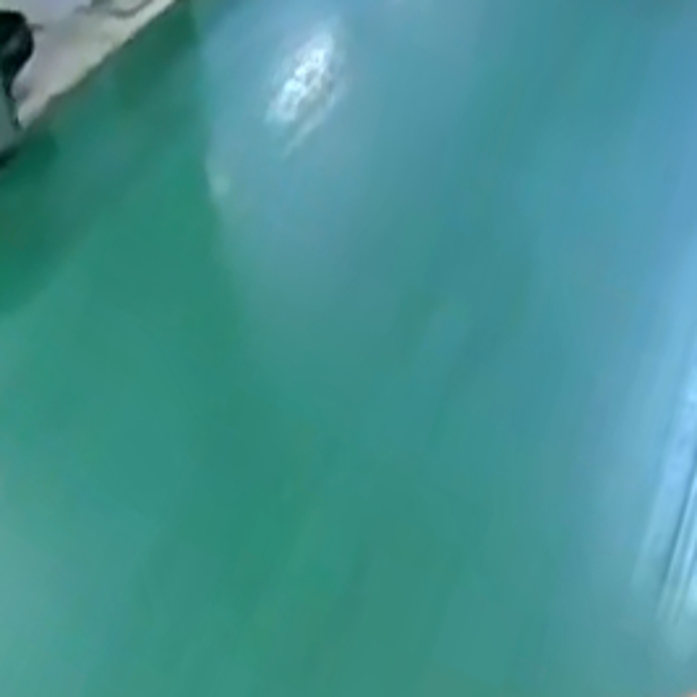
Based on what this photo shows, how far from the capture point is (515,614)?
98.6cm

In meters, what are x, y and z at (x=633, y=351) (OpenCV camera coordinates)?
(0.173, 0.002, 0.907)

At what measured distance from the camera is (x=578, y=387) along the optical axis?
933mm

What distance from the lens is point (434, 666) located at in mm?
988

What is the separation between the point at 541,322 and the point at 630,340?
0.180 ft

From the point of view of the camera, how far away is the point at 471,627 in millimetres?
984

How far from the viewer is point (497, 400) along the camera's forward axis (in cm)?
94.4

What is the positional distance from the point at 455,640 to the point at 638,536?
137 millimetres

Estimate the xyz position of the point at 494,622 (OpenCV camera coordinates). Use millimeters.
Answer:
(96, 179, 986)

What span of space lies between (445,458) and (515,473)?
4.8 cm

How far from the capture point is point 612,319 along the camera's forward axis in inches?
35.24

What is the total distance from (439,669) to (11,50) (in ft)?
1.654

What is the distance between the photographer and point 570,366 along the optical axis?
92.4cm

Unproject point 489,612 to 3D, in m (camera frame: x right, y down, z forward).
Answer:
(0.092, 0.172, 0.983)

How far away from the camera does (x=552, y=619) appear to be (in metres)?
0.986

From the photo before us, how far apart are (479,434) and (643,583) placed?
0.492 ft

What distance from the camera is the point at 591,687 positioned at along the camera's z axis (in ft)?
3.267

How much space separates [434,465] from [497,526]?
0.061 m

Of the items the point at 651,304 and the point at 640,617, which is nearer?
the point at 651,304
